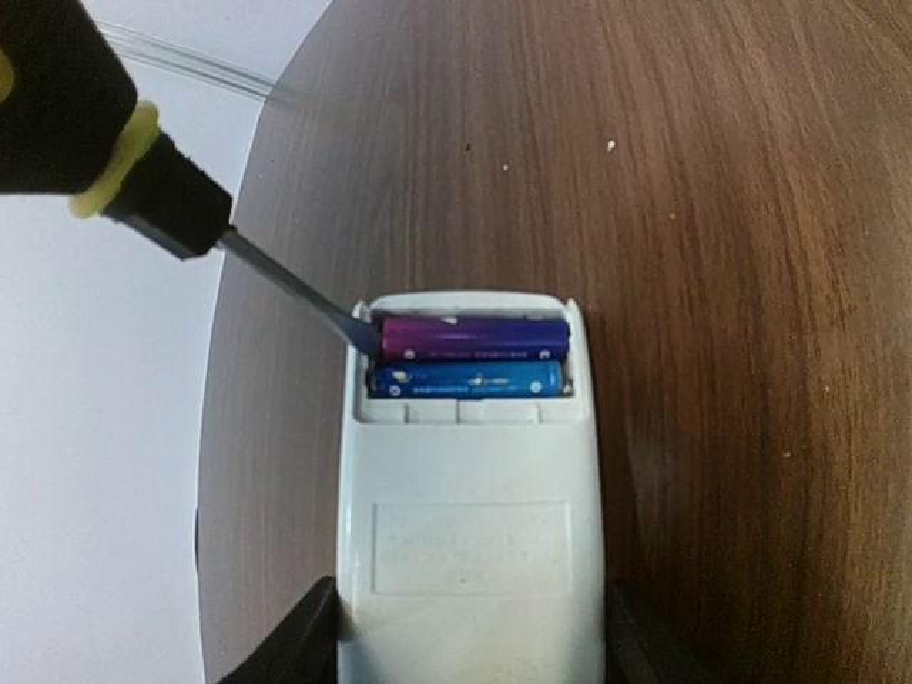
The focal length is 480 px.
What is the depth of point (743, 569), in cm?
7.6
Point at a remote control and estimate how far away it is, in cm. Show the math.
Pixel: (470, 527)
Opposite edges: (339, 488), (599, 488)
Span in pixels = 599 - 339 = 260 px
Real span ≈ 5.1 cm
Distance = focal length · real span / span in pixels = 480 · 5.1 / 260 = 9.4 cm
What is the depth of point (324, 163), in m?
0.301
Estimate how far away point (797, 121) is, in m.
0.078
